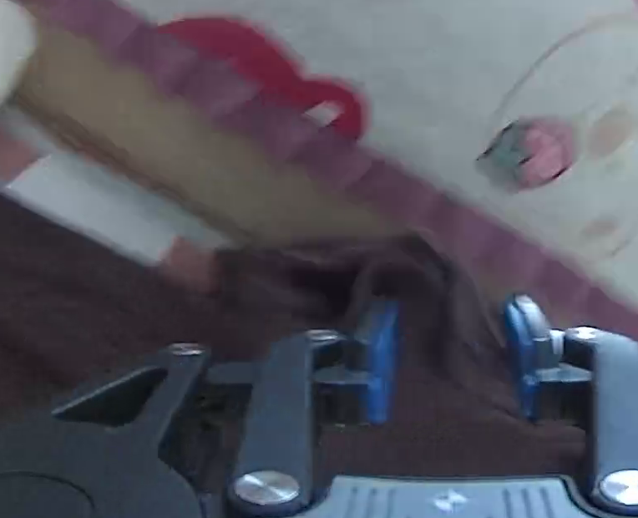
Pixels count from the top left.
How far does pixel (307, 402) sit from pixel (270, 132)? I need it in inches.
Answer:
About 17.7 inches.
What distance separates pixel (307, 402) from the camera? I need it in inches.
Answer:
About 3.4 inches.
Which one is less deep in the scene, pixel (257, 162) or pixel (467, 21)?
Answer:
Pixel (467, 21).
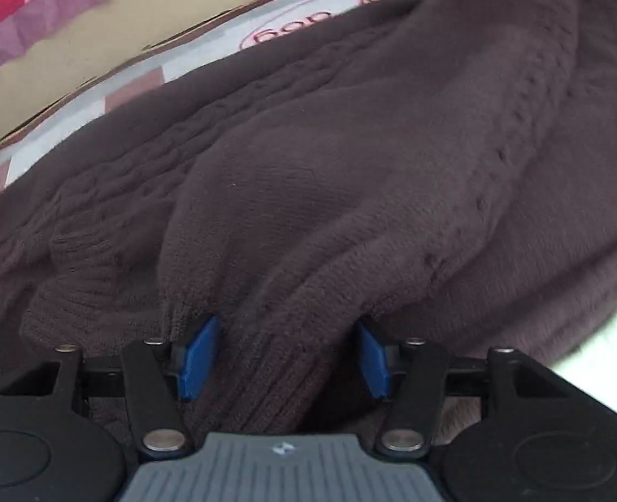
How far does pixel (144, 157) sit from pixel (17, 68)? I need it in inches.
Answer:
About 10.4 inches.
What distance separates pixel (94, 159) from the camera? I need it in inches.
Answer:
About 10.5 inches.
Which one is less deep in the scene, pixel (178, 12) or pixel (144, 157)?
Answer:
Pixel (144, 157).
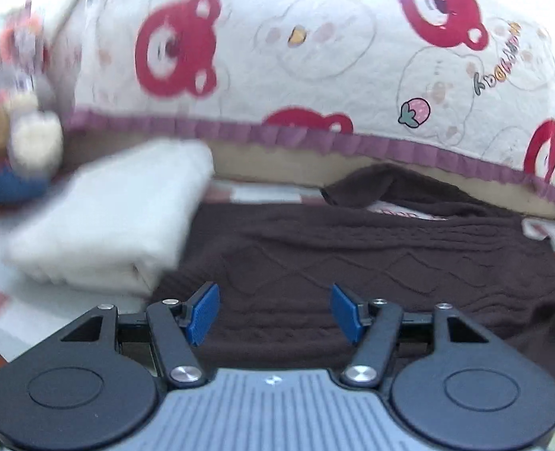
How far does pixel (216, 223) sit from pixel (404, 16)? I need it in inches.
Answer:
About 22.3 inches.
What distance separates pixel (237, 40) from the camera? I need it in inches.
Answer:
About 20.9 inches.
Which one is less deep in the scene, pixel (119, 292) or pixel (350, 27)?
Answer:
Pixel (119, 292).
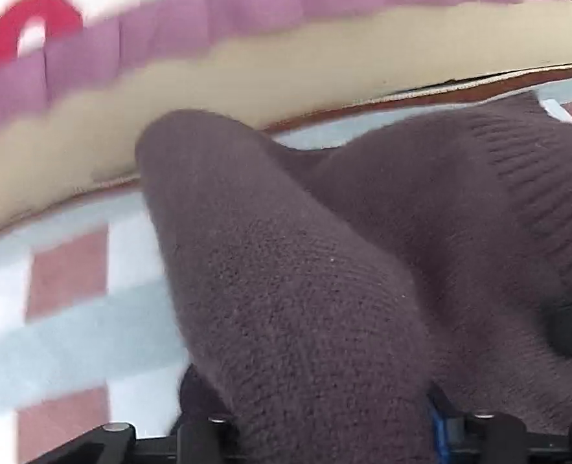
How far does pixel (72, 34) sit from pixel (302, 14)? I need it in inches.
Answer:
About 6.1 inches.
What distance separates pixel (0, 153) from the camera? I need it in inches.
Answer:
About 12.8 inches.
